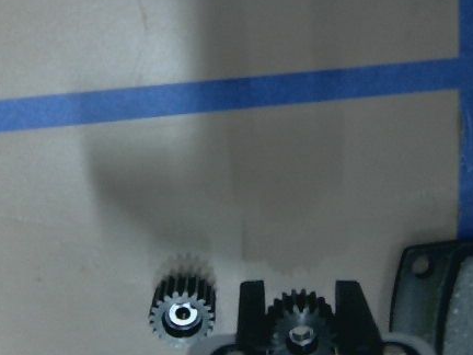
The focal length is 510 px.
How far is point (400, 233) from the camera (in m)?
0.17
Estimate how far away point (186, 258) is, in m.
0.17
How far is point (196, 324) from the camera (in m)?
0.17
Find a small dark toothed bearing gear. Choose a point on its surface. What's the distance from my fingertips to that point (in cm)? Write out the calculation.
Where the fingertips would meet: pixel (299, 312), depth ≈ 16.0 cm
Small dark toothed bearing gear: pixel (183, 309), depth ≈ 17.2 cm
Ahead = object depth − fingertip depth = 17.2 − 16.0 = 1.2 cm
Right of the fingertips ≈ -3.8 cm
Down from the fingertips ≈ 0.3 cm
Straight-line distance = √(ahead² + right² + down²) = √(1.2² + (-3.8)² + 0.3²) = 4.0 cm
